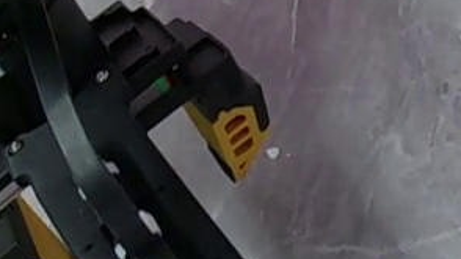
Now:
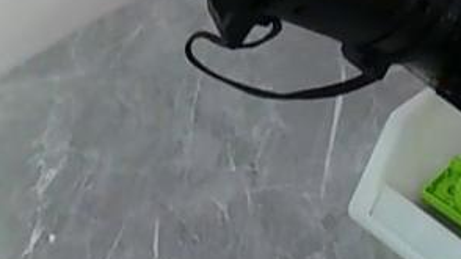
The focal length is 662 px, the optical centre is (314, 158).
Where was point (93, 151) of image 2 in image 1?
out of view
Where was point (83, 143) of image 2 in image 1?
out of view
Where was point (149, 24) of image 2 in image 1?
out of view
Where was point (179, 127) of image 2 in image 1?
out of view
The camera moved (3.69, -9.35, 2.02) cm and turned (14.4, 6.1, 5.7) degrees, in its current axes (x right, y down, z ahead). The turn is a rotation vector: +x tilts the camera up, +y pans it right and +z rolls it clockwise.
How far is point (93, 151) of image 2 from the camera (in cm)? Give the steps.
Match in image 1: out of view, so can't triangulate
Estimated depth: about 49.5 cm
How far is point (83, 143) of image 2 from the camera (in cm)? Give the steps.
Match in image 1: out of view, so can't triangulate
Estimated depth: about 50.3 cm
